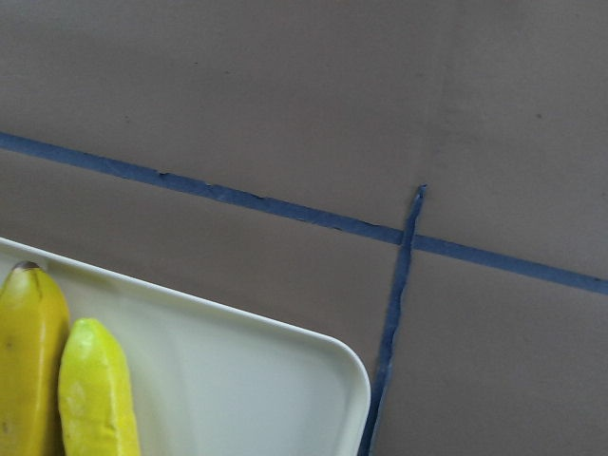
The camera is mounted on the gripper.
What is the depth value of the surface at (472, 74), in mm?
317 mm
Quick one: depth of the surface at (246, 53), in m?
0.300 m
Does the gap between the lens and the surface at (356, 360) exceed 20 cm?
yes
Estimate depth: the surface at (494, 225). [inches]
11.8 in
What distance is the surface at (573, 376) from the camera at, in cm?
28.7 cm
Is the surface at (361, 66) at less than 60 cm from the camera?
yes
